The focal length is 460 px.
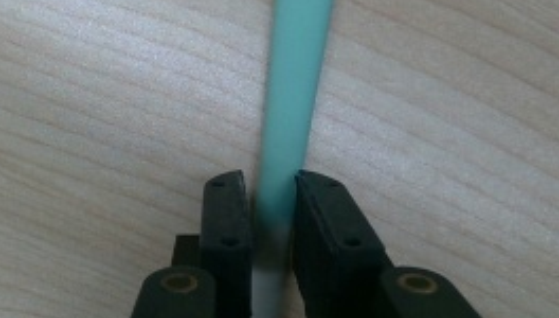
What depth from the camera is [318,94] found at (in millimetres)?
115

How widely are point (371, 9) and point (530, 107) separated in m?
0.046

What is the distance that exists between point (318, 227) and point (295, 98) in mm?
40

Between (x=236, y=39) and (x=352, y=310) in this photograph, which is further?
(x=236, y=39)

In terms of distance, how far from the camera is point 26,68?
10.7cm

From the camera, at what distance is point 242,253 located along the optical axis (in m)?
0.071

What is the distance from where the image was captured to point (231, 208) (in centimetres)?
8.1

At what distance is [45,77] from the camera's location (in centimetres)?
10.7

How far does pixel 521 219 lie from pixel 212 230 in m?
0.083

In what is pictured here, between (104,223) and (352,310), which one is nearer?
(352,310)

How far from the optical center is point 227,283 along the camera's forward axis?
7.2 centimetres

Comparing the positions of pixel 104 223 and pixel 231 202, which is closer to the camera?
pixel 231 202

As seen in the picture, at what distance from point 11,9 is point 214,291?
3.51 inches

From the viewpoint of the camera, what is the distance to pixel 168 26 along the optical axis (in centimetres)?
11.1

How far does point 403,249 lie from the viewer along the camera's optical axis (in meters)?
0.116

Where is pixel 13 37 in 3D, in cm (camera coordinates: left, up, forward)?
(6.5, 3.0, 10.7)

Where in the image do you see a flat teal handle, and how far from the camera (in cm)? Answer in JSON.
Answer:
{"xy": [301, 54], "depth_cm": 10.9}

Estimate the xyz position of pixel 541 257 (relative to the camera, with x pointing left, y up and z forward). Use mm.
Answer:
(-64, -24, 120)
